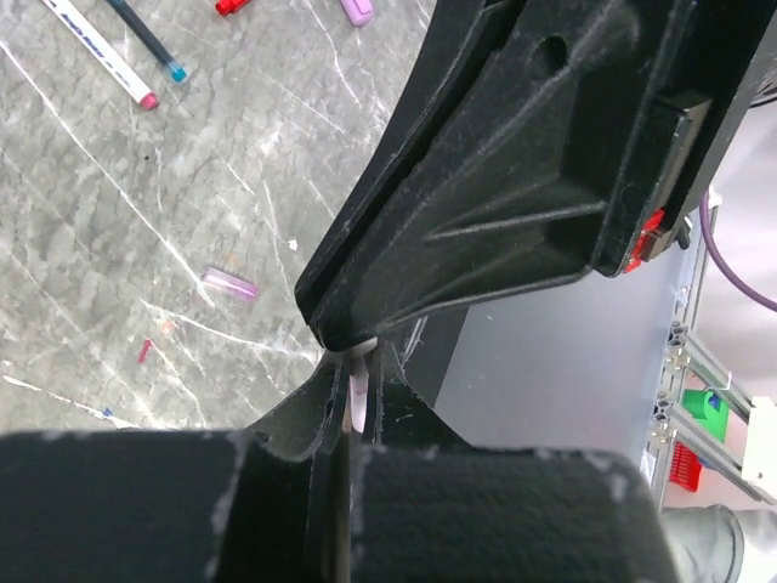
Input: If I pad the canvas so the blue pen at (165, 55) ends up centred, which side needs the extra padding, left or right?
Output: Left.
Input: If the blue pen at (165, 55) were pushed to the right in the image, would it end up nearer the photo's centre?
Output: Yes.
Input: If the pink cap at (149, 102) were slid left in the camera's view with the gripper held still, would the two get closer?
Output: No.
